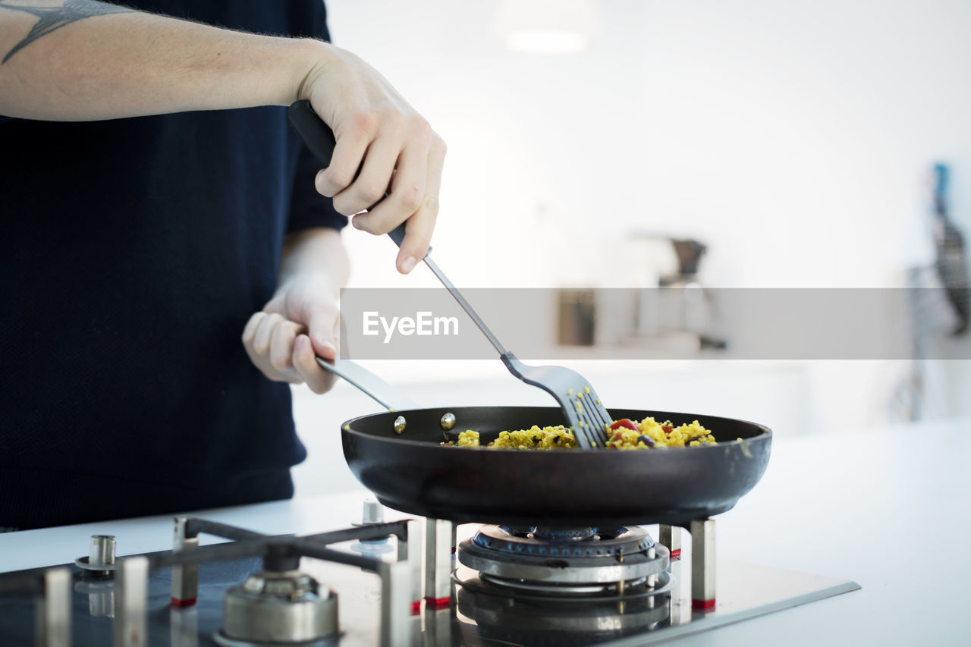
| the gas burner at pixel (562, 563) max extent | 136 mm |
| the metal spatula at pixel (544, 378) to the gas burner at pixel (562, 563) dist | 133 mm |
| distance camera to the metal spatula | 951 mm |
